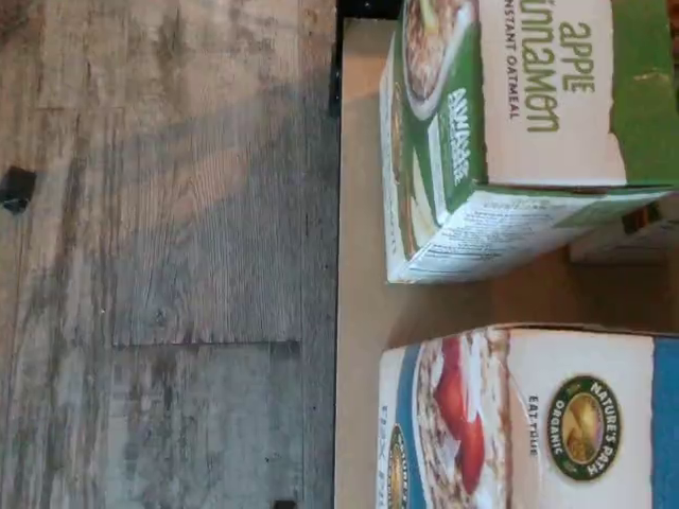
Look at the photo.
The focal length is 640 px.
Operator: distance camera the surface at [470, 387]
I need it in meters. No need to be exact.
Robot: 0.20
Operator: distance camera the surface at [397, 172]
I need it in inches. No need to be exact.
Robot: 12
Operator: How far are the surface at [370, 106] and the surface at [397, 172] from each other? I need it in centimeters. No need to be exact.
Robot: 10
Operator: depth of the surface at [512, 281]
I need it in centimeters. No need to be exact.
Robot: 39
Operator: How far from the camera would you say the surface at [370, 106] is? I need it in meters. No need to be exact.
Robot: 0.40
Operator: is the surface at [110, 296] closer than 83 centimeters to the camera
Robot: Yes
